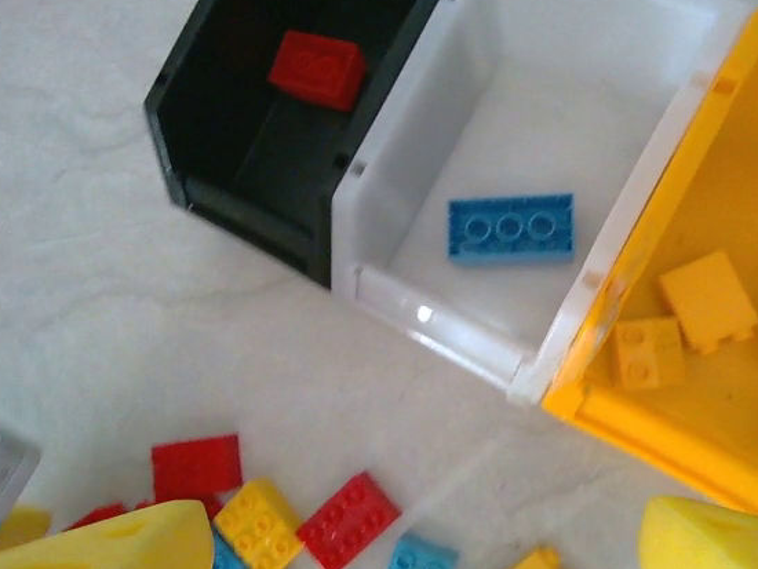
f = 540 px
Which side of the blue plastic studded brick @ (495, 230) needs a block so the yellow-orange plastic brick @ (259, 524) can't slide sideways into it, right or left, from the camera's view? left
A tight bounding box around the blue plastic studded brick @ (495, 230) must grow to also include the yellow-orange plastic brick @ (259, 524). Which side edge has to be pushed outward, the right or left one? left
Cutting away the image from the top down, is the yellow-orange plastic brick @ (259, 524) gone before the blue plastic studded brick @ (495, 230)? no
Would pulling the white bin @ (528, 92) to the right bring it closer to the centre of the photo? no
